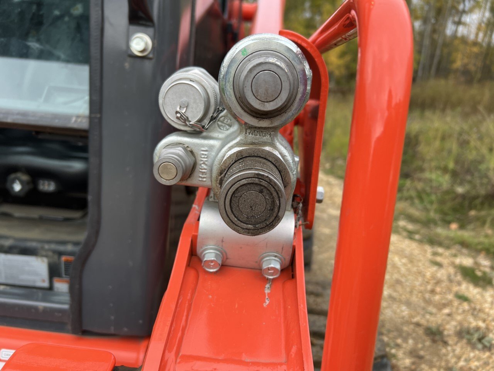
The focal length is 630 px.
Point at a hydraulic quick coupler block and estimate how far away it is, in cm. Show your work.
Position in the image: (238, 130)
Endpoints: (218, 255), (252, 35)
Size in the image = √((252 − 218)² + (255 − 35)²) = 223 px
Actual size ≈ 17.6 cm
Distance from the camera = focal length × actual size ÷ size in the image = 630 × 17.6 ÷ 223 = 49.7 cm
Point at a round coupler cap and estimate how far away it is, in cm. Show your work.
Position in the image: (252, 197)
Endpoints: (251, 234), (254, 156)
Size in the image = √((254 − 251)² + (234 − 156)²) = 78 px
Actual size ≈ 6.0 cm
Distance from the camera = focal length × actual size ÷ size in the image = 630 × 6.0 ÷ 78 = 48.5 cm
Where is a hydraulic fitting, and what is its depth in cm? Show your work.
Position in the image: (264, 81)
Endpoints: (261, 126), (268, 33)
Size in the image = √((268 − 261)² + (126 − 33)²) = 93 px
Actual size ≈ 7.1 cm
Distance from the camera = focal length × actual size ÷ size in the image = 630 × 7.1 ÷ 93 = 48.1 cm
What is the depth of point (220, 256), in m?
0.567
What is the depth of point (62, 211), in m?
0.748
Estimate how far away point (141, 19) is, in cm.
57.4
